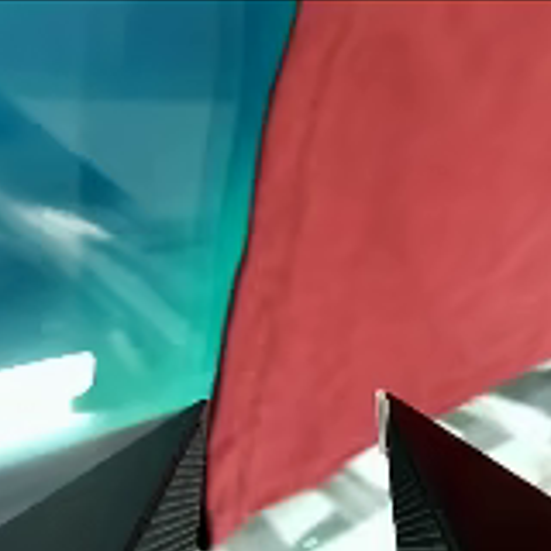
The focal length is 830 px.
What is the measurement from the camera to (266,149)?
226 millimetres

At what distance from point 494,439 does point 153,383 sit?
240mm

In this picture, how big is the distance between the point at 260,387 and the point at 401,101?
105mm

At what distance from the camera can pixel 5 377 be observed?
0.207 metres

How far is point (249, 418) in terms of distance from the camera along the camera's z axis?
28.7 centimetres

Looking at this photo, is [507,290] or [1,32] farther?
[507,290]

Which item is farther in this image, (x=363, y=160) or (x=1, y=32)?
(x=363, y=160)

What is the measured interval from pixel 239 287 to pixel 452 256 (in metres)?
0.110

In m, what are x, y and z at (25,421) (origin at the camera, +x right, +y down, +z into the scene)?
(-0.066, 0.039, 0.219)

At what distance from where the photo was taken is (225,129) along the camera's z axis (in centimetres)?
21.3

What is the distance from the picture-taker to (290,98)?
0.223 meters

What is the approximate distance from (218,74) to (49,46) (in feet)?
0.148

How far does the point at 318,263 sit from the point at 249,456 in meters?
0.079

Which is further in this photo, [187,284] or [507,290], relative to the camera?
[507,290]

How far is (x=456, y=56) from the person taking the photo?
0.261m

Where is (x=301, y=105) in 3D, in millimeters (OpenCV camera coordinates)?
(7, -46, 226)

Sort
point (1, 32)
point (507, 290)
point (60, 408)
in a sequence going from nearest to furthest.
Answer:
point (1, 32)
point (60, 408)
point (507, 290)

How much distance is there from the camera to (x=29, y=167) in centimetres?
18.2

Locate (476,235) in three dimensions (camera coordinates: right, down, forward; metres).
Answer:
(0.080, -0.016, 0.327)

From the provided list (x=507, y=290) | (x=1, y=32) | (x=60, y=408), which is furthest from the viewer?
(x=507, y=290)

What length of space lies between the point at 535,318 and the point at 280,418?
169 mm

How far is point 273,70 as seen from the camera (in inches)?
8.43

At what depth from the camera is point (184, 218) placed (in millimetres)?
219
